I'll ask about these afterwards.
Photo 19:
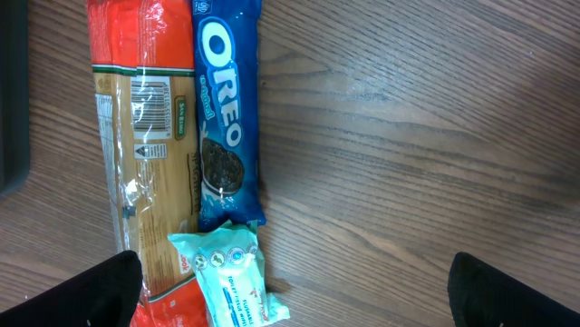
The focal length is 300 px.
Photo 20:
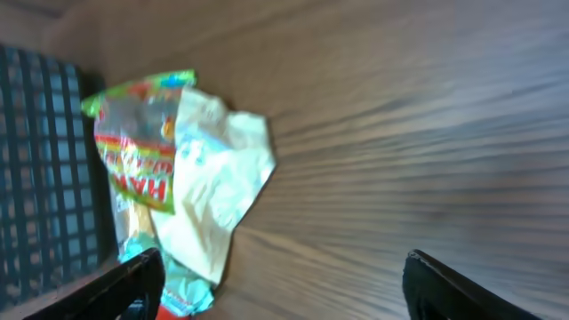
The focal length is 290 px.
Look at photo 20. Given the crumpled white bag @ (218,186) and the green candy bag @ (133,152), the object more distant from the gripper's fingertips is the green candy bag.
